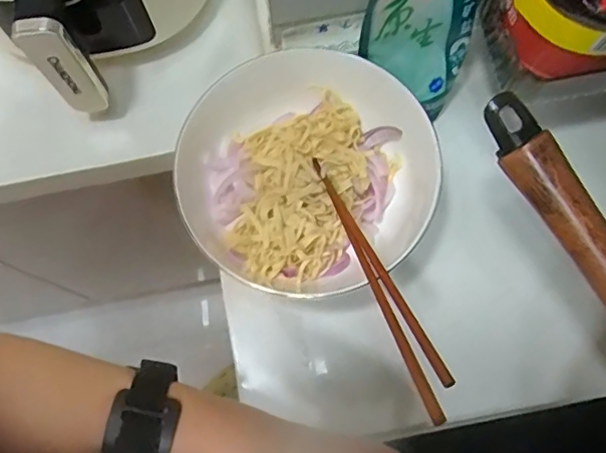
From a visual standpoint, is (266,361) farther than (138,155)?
No

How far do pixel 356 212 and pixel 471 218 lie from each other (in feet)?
0.394

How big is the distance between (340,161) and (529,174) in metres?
0.190

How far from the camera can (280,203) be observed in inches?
18.21

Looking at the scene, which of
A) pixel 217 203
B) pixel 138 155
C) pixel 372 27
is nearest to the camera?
pixel 372 27

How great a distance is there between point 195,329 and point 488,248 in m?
0.926

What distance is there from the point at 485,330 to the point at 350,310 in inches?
4.69

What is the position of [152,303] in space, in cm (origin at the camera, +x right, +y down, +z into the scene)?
(-34.4, 17.5, 128.0)

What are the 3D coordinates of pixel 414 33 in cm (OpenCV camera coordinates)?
(9.1, -15.7, 45.8)

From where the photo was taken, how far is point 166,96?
1.829ft

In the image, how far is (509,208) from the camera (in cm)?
53.3

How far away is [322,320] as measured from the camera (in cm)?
49.0

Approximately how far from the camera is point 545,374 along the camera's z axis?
1.556 feet

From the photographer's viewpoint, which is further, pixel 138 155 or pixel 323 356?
pixel 138 155

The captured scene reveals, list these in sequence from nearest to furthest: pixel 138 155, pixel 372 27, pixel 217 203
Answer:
pixel 372 27 < pixel 217 203 < pixel 138 155

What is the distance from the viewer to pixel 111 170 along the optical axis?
22.23 inches

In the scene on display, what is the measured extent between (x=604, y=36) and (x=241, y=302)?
33.7cm

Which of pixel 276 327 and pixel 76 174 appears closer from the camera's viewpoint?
pixel 276 327

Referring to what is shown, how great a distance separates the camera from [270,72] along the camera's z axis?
0.471 m

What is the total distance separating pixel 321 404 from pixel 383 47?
30.1 cm

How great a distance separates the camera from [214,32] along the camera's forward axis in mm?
581

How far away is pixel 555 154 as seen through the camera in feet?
1.036

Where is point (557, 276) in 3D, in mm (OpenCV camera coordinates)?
(231, 45, 510)
